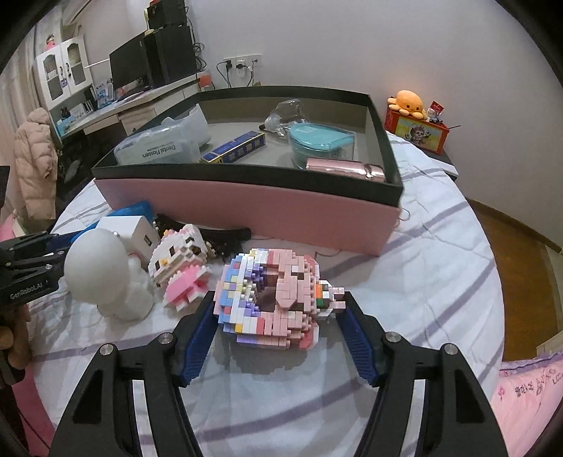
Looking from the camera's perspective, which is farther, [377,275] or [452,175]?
[452,175]

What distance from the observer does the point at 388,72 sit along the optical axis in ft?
2.543

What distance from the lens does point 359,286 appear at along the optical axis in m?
0.128

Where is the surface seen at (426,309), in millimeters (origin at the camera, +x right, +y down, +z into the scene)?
(97, 45, 112)

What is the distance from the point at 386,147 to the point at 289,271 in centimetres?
12.1

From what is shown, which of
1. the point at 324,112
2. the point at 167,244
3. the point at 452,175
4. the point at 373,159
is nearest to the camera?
the point at 167,244

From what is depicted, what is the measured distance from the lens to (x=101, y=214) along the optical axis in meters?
0.195

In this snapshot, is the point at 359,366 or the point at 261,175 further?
the point at 261,175

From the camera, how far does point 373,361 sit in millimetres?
63

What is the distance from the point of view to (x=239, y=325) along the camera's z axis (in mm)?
88

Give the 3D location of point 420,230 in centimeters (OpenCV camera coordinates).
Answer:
(11.9, -0.9, 15.2)

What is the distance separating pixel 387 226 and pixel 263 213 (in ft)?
0.260

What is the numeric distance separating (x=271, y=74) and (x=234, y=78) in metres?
0.237

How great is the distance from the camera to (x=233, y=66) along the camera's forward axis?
3.194ft

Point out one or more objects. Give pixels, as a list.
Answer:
- brick donut (271, 299)

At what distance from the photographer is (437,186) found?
186 millimetres

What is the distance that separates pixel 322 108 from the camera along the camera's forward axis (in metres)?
0.268

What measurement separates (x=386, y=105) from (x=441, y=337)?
4.197 ft
